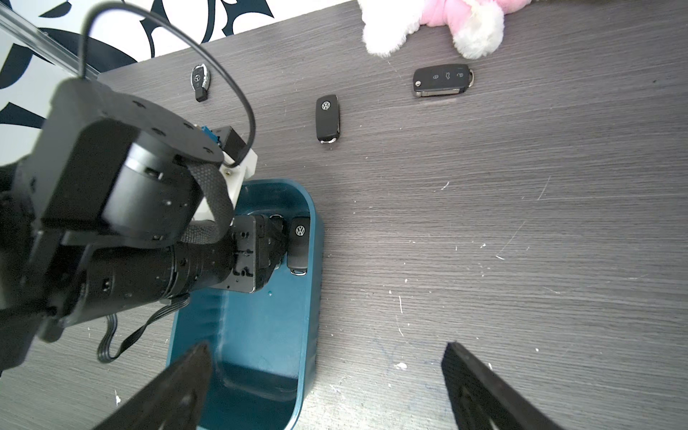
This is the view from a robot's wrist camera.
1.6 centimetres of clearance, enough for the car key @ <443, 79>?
no
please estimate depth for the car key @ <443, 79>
The camera sees the car key @ <443, 79> at a depth of 29.9 centimetres.
